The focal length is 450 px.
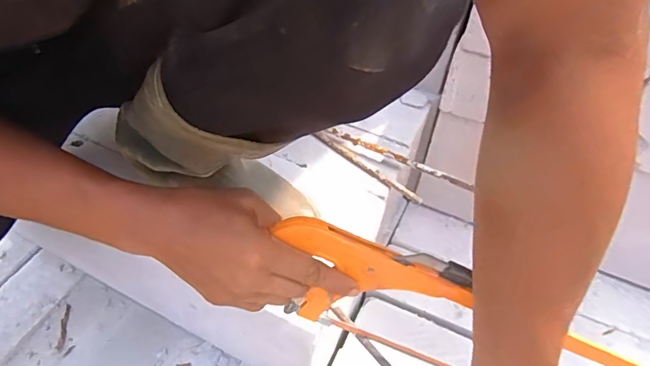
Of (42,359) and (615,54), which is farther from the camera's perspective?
(42,359)

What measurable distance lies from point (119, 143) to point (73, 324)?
1.152 feet

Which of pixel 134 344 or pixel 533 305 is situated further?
pixel 134 344

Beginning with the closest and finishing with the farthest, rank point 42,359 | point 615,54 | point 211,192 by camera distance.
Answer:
1. point 615,54
2. point 211,192
3. point 42,359

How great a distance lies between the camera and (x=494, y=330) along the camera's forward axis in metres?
0.304

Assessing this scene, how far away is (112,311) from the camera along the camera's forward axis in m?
0.643

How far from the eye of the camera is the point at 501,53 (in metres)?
0.252

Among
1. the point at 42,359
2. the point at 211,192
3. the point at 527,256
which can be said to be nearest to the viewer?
the point at 527,256

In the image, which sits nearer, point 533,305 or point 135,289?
point 533,305

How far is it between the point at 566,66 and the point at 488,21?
5.0 centimetres

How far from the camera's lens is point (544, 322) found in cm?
27.8

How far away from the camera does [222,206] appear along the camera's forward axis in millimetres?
326

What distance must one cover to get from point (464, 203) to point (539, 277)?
0.514 m

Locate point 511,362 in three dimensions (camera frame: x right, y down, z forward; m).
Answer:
(0.116, 0.113, 0.295)

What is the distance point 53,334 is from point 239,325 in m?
0.287

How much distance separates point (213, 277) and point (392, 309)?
15.95 inches

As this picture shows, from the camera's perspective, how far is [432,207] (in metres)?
0.794

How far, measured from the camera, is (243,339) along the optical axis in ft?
1.908

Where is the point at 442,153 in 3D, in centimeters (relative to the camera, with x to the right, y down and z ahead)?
(16.8, -4.2, 68.7)

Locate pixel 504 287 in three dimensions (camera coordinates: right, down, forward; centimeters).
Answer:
(11.1, 6.6, 29.4)

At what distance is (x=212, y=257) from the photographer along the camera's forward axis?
32.5cm

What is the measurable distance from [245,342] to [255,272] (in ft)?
0.985

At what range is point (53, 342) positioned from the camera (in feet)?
1.998
